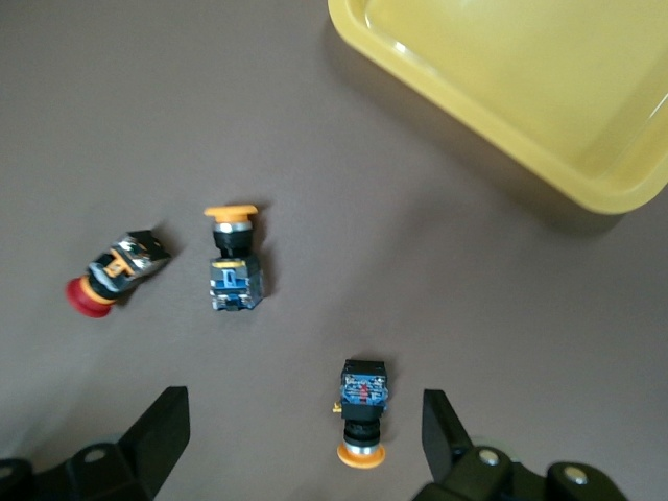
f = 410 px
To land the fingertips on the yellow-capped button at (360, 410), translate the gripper 1.2 inches to the right, 3.1 inches down and 5.4 inches forward.
